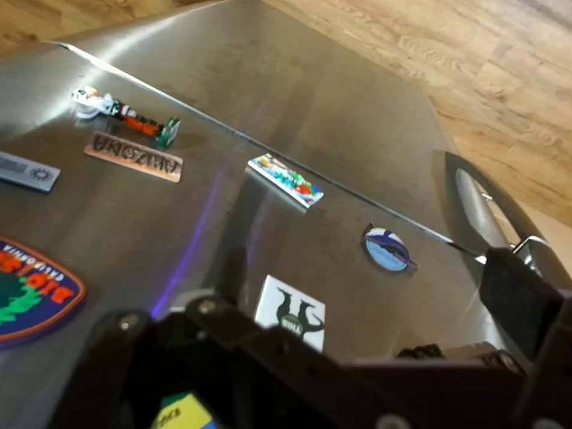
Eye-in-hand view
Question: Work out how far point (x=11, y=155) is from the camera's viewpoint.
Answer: 327 mm.

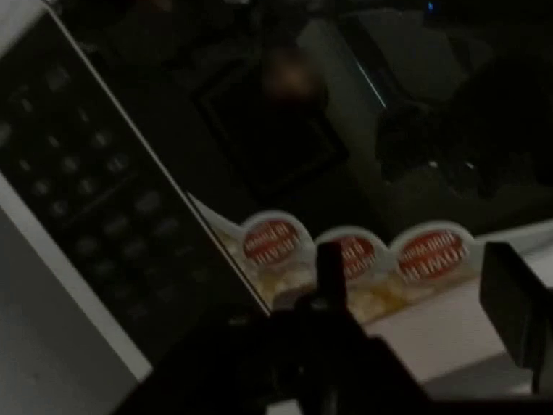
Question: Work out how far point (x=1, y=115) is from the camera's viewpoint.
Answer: 269 mm.

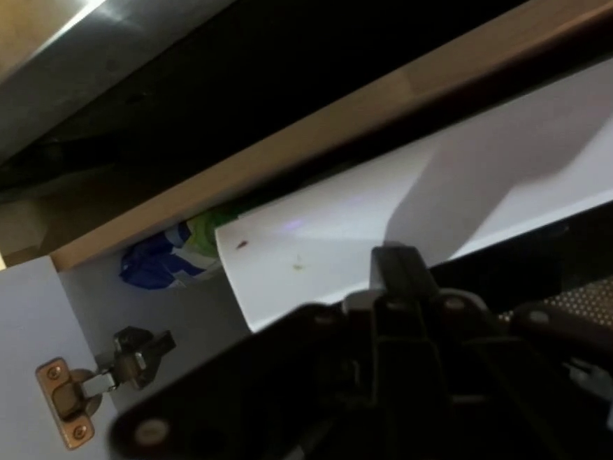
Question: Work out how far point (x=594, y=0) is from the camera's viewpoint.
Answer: 215 mm.

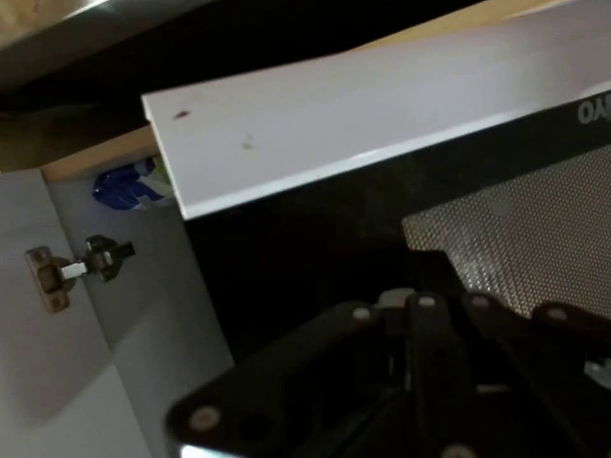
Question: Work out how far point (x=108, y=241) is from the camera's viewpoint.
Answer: 519 mm.

